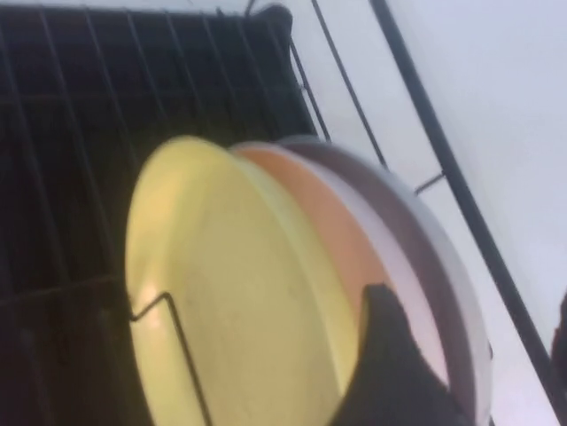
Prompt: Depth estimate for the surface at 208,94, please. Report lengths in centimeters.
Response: 41.6 centimeters.

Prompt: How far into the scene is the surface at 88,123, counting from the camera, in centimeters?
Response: 36.1 centimeters.

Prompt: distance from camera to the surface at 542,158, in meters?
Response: 0.283 meters.

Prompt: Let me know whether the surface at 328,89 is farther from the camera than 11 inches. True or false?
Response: True.

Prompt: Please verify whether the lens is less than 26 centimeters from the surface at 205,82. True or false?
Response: False.

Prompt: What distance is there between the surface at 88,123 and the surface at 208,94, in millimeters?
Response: 97 millimeters.

